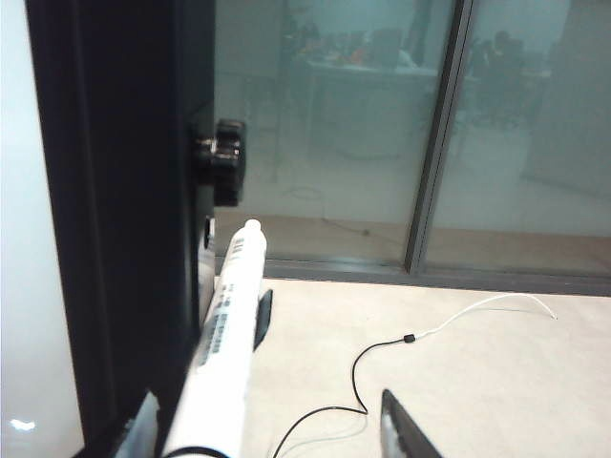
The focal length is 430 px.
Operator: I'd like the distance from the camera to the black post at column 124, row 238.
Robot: 10.3 cm.
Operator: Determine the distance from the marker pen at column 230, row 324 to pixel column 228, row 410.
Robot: 2.9 cm.
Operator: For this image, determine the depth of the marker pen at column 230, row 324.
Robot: 12.2 cm.
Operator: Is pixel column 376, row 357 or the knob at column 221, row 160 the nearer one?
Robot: The knob at column 221, row 160.
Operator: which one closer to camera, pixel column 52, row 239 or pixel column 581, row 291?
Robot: Pixel column 52, row 239.
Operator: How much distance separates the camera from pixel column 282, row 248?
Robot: 174.3 cm.
